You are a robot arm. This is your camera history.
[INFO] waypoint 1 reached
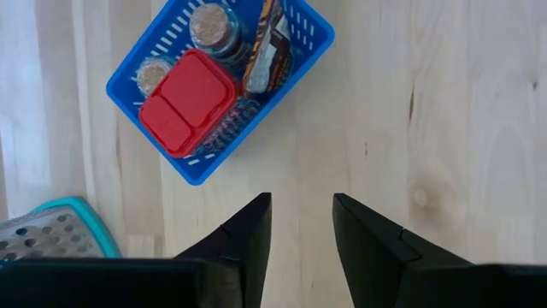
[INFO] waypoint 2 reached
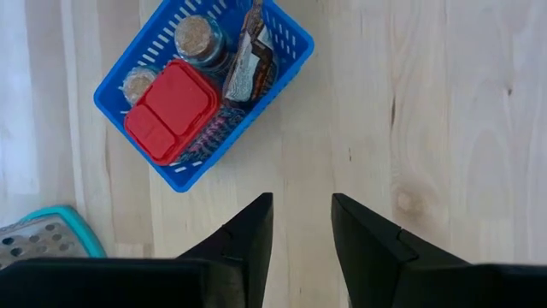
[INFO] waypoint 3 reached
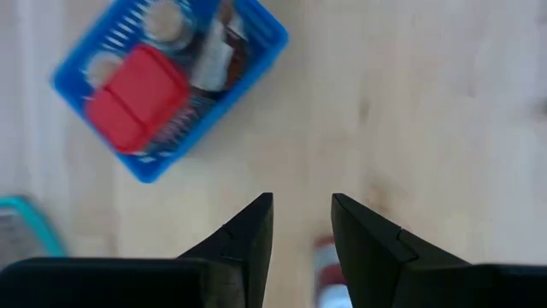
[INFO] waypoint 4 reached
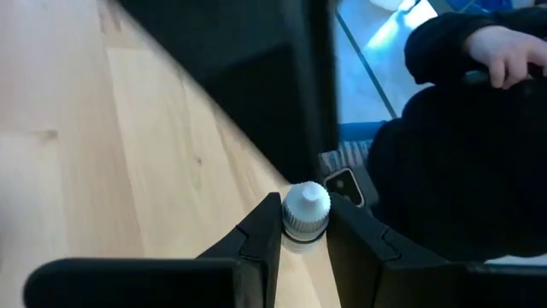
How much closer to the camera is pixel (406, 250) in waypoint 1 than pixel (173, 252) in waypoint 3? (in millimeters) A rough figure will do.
208 millimeters
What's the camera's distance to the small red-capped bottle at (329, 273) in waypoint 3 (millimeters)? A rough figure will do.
185 millimeters
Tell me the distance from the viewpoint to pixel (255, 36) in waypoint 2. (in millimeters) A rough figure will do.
194 millimeters
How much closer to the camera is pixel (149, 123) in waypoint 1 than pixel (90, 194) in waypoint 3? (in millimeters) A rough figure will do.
90 millimeters
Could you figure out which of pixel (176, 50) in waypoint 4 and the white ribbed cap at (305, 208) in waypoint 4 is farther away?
The white ribbed cap at (305, 208) in waypoint 4
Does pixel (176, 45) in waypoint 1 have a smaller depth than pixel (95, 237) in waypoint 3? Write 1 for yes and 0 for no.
1
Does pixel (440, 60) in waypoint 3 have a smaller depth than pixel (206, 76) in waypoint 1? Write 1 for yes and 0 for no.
0
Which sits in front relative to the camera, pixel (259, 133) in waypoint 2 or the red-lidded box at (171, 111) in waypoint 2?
The red-lidded box at (171, 111) in waypoint 2
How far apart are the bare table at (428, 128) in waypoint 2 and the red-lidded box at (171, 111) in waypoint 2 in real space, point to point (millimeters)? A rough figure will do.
204 millimeters
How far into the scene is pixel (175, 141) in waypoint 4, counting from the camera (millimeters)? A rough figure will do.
277 millimeters
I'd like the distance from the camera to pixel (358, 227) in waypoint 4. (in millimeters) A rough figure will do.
76 millimeters
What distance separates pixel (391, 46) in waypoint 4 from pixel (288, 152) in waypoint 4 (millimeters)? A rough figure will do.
2920 millimeters
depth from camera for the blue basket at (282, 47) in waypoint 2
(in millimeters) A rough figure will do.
232 millimeters
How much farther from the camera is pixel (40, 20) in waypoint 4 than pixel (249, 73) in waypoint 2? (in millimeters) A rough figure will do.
66 millimeters
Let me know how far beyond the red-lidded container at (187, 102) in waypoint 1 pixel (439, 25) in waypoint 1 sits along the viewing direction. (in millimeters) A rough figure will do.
44 millimeters
